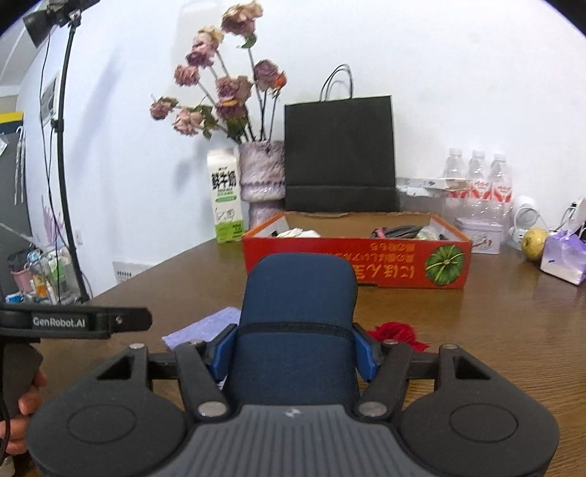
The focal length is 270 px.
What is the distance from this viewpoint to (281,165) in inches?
24.16

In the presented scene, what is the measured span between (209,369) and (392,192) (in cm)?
53.2

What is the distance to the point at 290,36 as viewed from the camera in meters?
0.566

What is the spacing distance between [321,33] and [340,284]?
753mm

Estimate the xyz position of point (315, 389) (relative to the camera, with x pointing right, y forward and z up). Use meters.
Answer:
(0.009, 0.102, -0.050)

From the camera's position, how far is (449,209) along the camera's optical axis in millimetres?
543

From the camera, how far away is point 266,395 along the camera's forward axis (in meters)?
0.099

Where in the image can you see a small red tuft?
[397, 332]

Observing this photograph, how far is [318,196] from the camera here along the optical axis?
0.592 m

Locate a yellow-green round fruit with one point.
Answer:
(533,238)

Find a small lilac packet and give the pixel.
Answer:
(563, 258)

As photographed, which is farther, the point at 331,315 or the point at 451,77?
the point at 451,77

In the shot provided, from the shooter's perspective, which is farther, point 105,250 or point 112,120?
point 105,250

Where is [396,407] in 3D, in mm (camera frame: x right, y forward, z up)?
(25, 58, -35)

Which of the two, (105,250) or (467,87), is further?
(105,250)

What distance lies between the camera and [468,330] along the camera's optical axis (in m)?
0.245

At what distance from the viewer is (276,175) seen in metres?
0.616

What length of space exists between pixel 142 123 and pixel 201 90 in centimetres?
30.5

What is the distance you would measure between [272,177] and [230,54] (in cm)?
46.5

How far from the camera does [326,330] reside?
12.2 centimetres
